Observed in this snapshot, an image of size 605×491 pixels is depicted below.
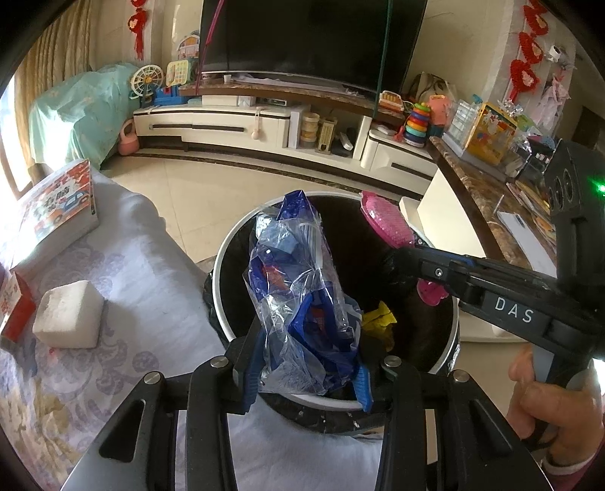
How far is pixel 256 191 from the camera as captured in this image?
1061mm

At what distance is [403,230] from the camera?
0.536 ft

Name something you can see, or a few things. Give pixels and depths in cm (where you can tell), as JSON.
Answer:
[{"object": "marble counter", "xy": [488, 200], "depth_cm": 46.6}, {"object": "pink package", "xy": [382, 223], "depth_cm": 16.1}, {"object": "red box", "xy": [15, 306]}, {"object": "white block", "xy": [68, 314]}, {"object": "picture book", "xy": [57, 204]}, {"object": "lilac cloth", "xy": [132, 283], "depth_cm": 15.8}]

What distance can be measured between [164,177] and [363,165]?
3.593 feet

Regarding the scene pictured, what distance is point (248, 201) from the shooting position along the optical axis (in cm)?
101.4

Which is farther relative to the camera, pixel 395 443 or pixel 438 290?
pixel 438 290

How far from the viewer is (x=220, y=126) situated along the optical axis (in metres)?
1.08

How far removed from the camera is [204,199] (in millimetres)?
986

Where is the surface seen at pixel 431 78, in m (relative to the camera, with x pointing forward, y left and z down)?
(0.884, -0.722, -1.038)

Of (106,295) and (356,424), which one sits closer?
(356,424)

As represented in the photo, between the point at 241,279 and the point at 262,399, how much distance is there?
0.306ft

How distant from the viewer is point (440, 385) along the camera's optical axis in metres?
0.07

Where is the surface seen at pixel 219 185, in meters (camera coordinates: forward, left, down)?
(1.065, 0.432, -0.368)

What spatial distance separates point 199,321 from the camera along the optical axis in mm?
149

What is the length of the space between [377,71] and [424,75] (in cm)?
32.1

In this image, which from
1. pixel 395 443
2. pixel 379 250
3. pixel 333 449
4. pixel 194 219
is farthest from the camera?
pixel 194 219

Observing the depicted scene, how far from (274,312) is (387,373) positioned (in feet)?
0.16

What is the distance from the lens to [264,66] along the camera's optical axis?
0.96m
